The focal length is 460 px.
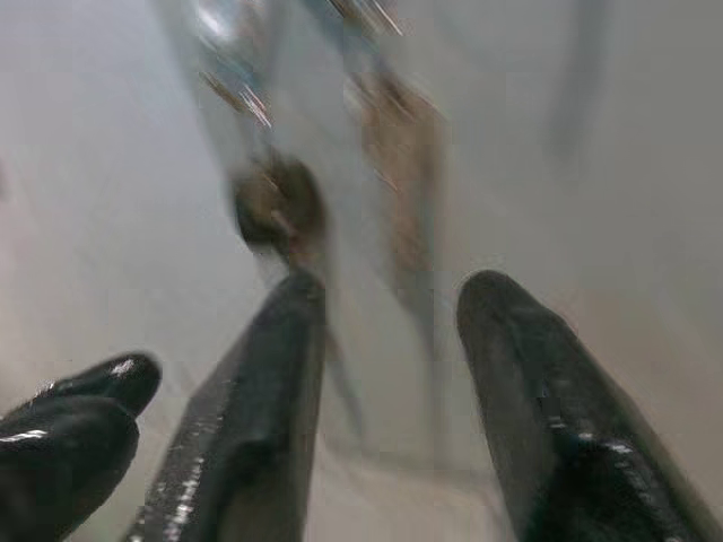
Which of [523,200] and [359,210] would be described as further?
[359,210]

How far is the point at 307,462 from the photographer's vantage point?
2.77 inches

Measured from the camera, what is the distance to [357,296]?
0.562ft

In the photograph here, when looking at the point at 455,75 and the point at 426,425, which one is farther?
the point at 426,425

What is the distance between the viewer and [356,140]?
0.147 m

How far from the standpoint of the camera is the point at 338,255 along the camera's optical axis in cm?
17.1

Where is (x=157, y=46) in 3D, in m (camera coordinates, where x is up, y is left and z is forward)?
(0.103, 0.097, 0.215)

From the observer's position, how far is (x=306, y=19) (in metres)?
0.145

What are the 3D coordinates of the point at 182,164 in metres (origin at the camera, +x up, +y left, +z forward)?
(0.051, 0.092, 0.233)

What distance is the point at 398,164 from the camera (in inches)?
5.45

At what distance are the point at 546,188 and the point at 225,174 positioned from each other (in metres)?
0.144

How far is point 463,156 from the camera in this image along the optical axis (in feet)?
0.410

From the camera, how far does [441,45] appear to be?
0.391 feet

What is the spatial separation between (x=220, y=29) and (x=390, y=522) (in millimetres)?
225

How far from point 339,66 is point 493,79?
0.051 meters

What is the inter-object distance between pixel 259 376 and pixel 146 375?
0.499 feet

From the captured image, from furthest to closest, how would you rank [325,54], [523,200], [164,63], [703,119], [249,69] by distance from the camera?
1. [164,63]
2. [249,69]
3. [325,54]
4. [523,200]
5. [703,119]

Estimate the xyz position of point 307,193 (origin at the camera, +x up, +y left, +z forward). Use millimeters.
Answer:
(26, 20, 168)

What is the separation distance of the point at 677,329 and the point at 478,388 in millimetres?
49

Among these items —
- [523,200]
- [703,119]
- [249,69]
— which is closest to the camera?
[703,119]

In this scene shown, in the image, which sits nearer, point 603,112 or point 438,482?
point 603,112

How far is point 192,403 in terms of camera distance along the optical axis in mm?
64

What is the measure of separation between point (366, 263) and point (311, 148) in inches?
1.80
